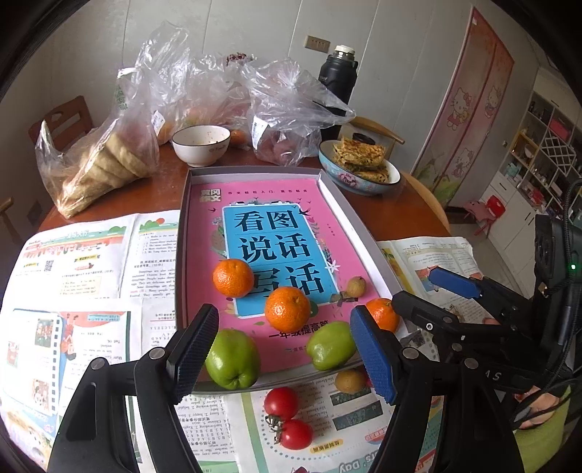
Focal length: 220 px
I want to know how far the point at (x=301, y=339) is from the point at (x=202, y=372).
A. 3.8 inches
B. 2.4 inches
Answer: A
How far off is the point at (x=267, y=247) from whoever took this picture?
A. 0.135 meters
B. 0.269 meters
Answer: B
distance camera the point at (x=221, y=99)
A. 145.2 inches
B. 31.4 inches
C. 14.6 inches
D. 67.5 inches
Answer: C
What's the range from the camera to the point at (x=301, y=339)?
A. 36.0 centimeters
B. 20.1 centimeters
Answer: B
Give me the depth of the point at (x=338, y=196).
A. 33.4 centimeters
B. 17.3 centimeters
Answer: A
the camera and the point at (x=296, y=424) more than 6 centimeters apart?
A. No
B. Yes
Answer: B
